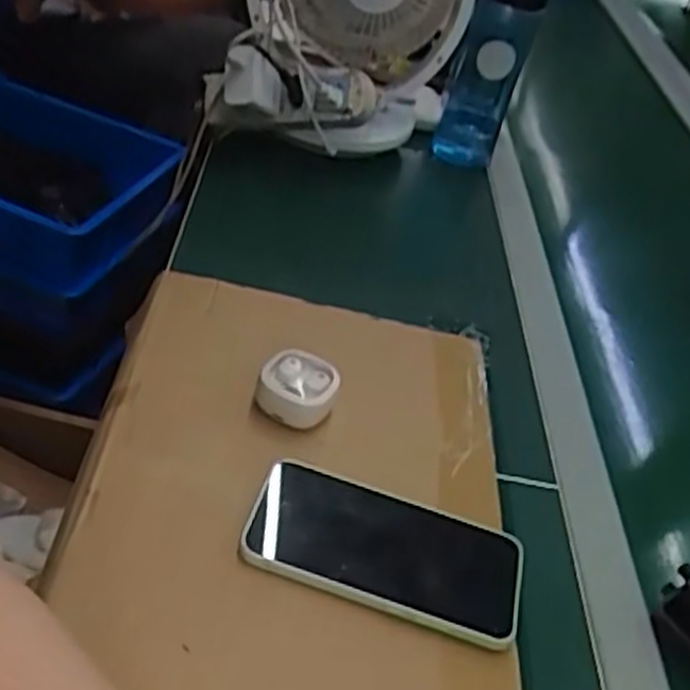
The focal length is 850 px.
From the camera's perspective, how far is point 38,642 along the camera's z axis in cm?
32.5

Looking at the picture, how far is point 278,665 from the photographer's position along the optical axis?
1.390 ft

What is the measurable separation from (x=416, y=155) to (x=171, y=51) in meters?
0.424

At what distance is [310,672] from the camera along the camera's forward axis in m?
0.423

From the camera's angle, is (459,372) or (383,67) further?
(383,67)

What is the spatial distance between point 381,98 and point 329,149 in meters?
0.071

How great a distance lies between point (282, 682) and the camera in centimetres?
41.7

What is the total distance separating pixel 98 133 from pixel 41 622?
92.2 centimetres

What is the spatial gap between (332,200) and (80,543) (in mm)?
518

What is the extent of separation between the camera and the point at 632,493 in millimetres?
1460

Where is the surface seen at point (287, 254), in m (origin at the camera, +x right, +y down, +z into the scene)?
(-0.066, -0.104, 0.968)

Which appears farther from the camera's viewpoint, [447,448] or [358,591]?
[447,448]

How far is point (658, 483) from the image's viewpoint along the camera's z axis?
1422 millimetres

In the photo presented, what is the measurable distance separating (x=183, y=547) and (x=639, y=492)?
1.159m

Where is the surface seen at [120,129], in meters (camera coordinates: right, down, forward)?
(-0.300, -0.289, 1.122)

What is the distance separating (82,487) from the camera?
48.1 centimetres

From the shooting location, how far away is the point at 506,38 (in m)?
0.901

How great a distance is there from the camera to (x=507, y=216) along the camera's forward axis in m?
0.830

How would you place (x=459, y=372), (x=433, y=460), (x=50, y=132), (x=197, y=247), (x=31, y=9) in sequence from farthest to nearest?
(x=31, y=9), (x=50, y=132), (x=197, y=247), (x=459, y=372), (x=433, y=460)

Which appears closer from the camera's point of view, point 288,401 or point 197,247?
point 288,401

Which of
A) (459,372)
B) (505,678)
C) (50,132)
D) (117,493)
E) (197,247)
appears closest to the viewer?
(505,678)

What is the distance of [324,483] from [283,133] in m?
0.438

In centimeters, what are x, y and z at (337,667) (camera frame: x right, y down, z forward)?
(-0.4, 16.1, 42.9)
